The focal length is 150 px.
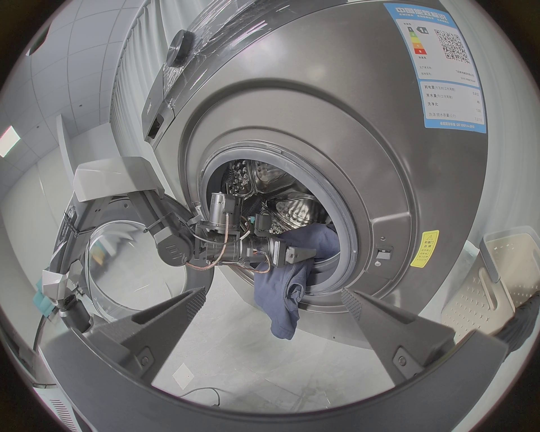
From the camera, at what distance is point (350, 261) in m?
0.178

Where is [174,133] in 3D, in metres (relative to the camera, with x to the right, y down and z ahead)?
(-0.182, -0.156, 0.224)

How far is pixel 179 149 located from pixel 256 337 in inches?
26.65

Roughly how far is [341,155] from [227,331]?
2.447 ft

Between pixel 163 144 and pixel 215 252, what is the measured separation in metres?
0.276

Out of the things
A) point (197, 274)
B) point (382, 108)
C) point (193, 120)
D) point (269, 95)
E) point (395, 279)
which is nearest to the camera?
point (382, 108)

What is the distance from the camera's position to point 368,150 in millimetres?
105

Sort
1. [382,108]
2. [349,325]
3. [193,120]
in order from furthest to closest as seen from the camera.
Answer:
[349,325] → [193,120] → [382,108]

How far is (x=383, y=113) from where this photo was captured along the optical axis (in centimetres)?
8.0

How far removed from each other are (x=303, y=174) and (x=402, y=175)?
3.76 inches

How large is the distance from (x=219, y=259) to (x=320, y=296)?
0.217 m

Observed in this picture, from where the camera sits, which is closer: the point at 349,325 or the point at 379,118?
the point at 379,118

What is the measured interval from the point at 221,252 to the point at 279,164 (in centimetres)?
16.1

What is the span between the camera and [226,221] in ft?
0.749

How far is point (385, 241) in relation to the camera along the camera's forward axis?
0.140 meters

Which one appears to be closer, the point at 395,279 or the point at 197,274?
the point at 395,279

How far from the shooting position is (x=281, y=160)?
0.155m

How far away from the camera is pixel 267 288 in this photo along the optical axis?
1.032 ft

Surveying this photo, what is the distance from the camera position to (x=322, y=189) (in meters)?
0.148

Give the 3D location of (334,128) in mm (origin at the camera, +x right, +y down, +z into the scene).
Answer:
(57, -77, 111)

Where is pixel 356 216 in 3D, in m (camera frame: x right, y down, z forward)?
(0.095, 0.001, 0.148)

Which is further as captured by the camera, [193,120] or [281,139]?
[193,120]

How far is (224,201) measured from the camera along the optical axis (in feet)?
0.735
